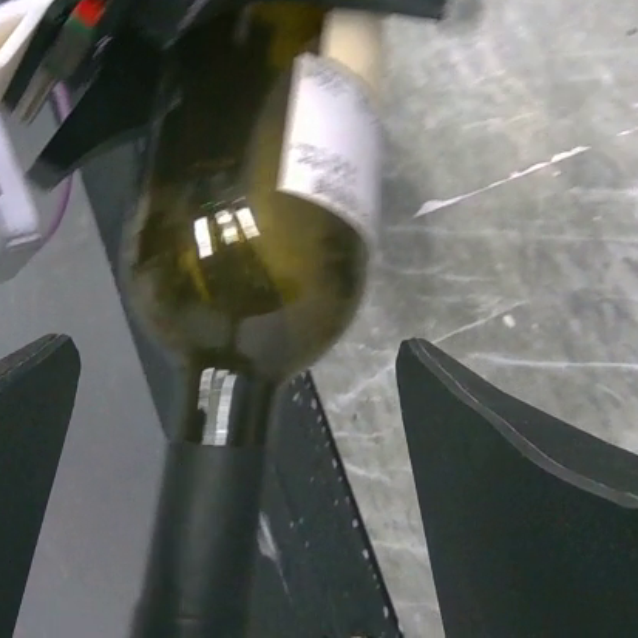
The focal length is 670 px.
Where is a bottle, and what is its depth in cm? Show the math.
Location: (252, 229)
Endpoints: (128, 298), (333, 342)
Span in pixels = sqrt((333 - 128)^2 + (342 - 298)^2) = 210 px
Real span ≈ 6.1 cm
Distance = focal length * real span / span in pixels = 670 * 6.1 / 210 = 19.5 cm
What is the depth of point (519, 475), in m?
0.079
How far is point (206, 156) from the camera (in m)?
0.191
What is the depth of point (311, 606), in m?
0.454
